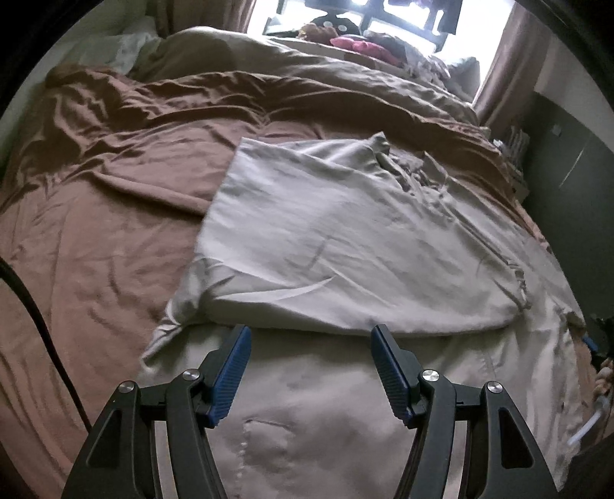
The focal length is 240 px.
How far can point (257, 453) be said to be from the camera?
0.114 meters

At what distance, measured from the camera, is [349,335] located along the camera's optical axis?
184 mm

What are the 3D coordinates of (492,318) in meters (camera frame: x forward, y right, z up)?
(0.226, 0.232, -0.065)

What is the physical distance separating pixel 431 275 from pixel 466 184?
387 mm

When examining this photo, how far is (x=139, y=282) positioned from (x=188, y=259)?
0.054 metres

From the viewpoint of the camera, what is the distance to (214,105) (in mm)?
406

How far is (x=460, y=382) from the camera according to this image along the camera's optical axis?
16.9 cm

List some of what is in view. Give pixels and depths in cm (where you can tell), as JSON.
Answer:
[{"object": "brown bedspread", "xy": [96, 250]}, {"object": "dark cabinet", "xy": [568, 161]}, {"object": "rumpled tan duvet", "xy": [307, 65], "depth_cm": 58.8}, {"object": "black cable", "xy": [38, 319]}, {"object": "large beige garment", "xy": [345, 238], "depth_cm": 24.6}]

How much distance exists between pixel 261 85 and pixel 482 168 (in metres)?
0.639

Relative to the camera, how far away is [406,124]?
1.594ft

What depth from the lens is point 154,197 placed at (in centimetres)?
23.3

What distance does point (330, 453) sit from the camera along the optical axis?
122 mm

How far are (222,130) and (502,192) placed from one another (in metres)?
0.741

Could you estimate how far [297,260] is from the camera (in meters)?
0.212

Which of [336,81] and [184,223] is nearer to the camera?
[184,223]

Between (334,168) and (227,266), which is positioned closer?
(227,266)

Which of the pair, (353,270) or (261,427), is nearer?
(261,427)

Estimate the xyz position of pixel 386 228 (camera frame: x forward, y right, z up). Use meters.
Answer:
(0.273, 0.094, 0.047)
